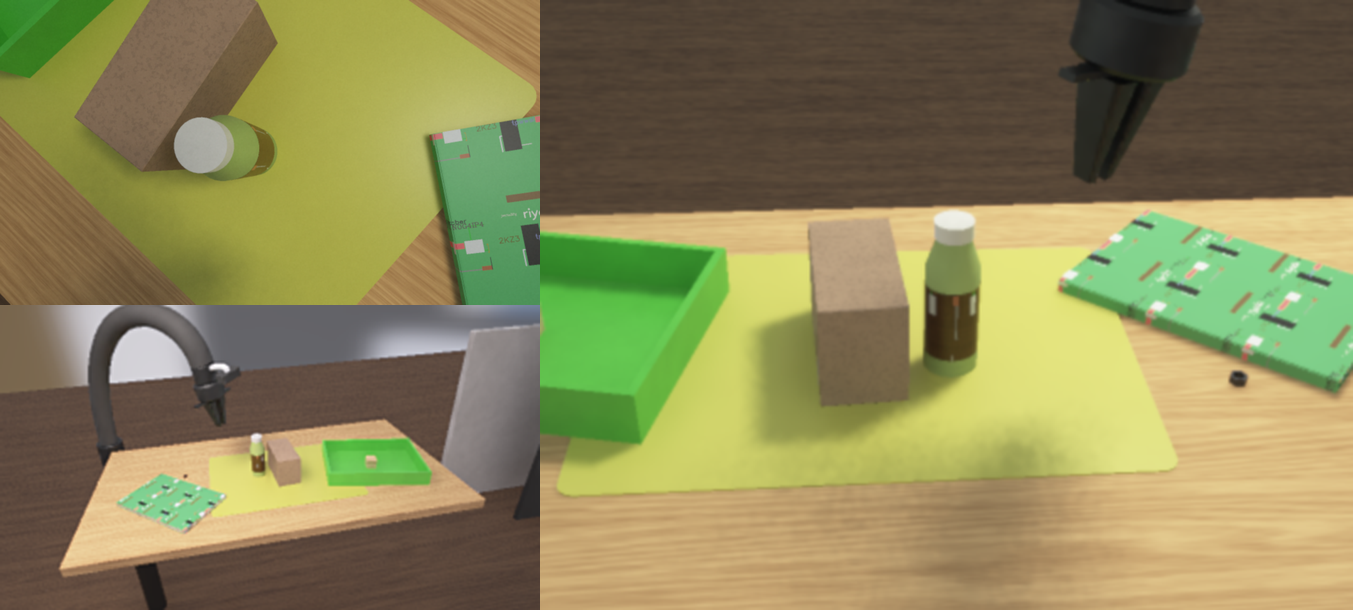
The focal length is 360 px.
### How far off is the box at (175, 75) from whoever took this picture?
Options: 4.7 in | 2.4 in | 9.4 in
9.4 in

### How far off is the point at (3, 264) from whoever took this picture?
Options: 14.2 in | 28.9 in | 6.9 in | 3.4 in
14.2 in

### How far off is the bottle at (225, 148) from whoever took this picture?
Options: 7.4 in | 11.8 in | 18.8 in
7.4 in

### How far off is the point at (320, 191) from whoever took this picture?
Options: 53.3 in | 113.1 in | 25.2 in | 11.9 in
11.9 in

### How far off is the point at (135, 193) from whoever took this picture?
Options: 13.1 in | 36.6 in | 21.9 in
13.1 in

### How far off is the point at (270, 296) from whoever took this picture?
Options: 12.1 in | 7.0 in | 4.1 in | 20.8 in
12.1 in

